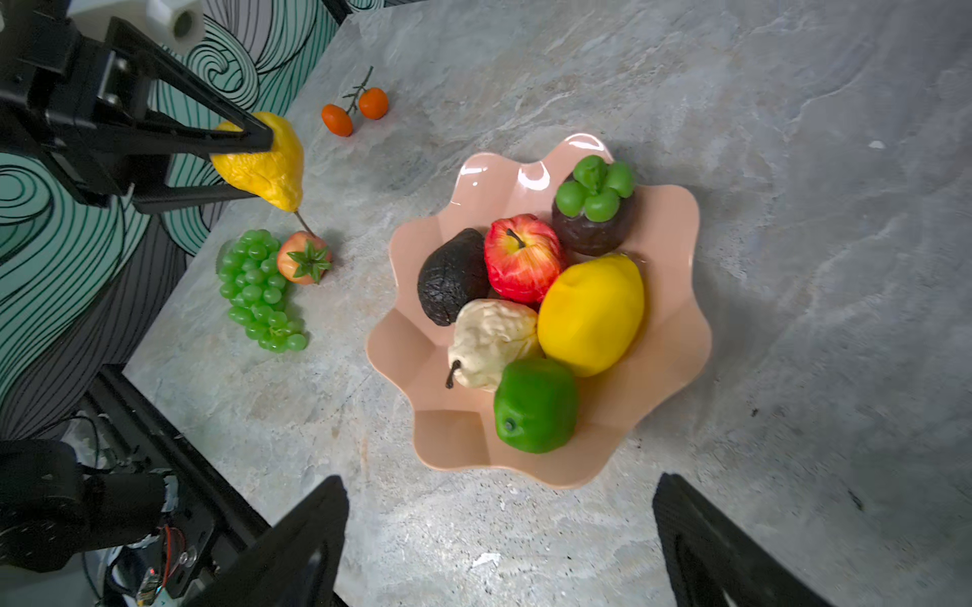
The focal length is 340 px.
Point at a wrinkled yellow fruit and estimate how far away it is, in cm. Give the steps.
Location: (268, 173)
Opposite edges: (249, 192), (285, 118)
Size in pixels = sqrt((285 - 249)^2 + (192 - 118)^2) = 82 px
Real size ≈ 5.3 cm
Depth = focal length * real size / size in pixels = 340 * 5.3 / 82 = 22.0 cm
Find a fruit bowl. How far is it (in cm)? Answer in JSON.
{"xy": [501, 188], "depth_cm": 31.1}
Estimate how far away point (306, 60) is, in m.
0.676
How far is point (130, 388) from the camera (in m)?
0.490
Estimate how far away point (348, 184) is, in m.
0.474
